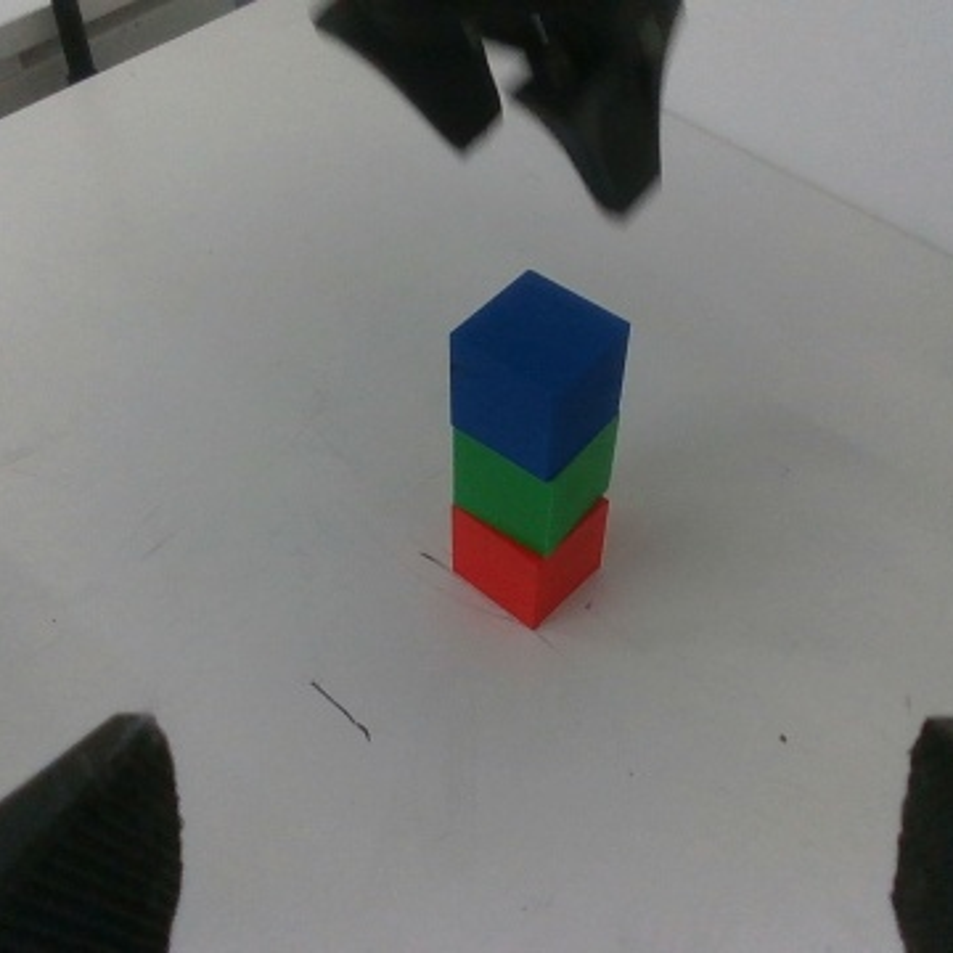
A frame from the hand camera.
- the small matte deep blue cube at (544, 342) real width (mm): 71
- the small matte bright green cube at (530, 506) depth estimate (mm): 491
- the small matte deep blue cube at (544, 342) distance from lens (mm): 451
